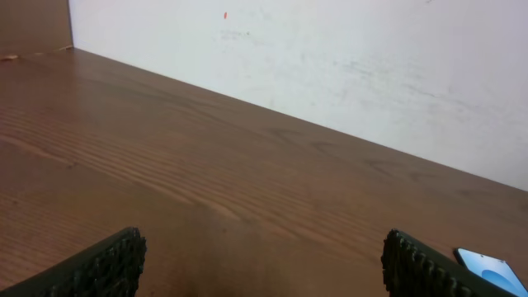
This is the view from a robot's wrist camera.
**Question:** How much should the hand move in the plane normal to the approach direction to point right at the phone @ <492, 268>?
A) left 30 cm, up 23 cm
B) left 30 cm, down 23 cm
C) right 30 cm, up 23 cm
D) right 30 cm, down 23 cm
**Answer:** D)

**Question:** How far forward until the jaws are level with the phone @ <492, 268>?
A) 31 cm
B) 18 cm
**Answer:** B)

